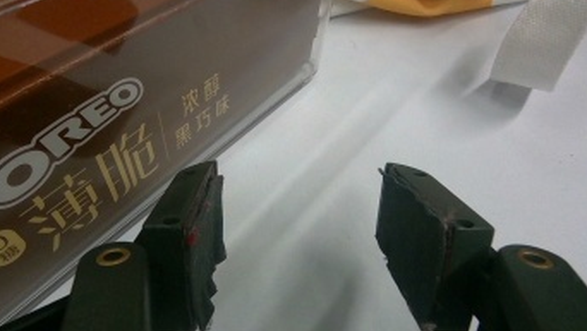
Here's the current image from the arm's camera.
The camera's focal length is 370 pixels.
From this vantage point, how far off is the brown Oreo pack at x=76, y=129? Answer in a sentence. In this image, the depth of the brown Oreo pack at x=76, y=129 is roughly 80mm.
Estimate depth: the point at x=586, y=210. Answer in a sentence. From the viewpoint of this photo, the point at x=586, y=210 is 149mm away.
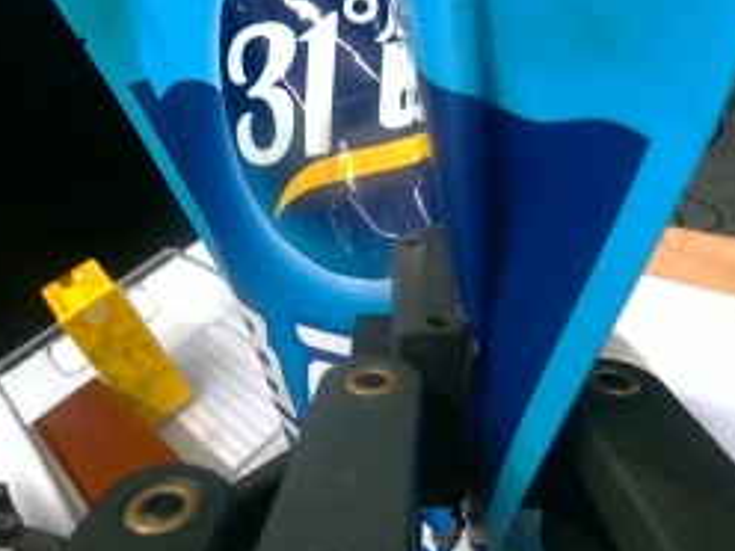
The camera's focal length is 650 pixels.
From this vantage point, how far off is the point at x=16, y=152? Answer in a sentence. In this image, the depth of the point at x=16, y=152 is roughly 1144mm.
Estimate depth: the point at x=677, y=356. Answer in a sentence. From the viewpoint of this photo, the point at x=677, y=356 is 359mm away.
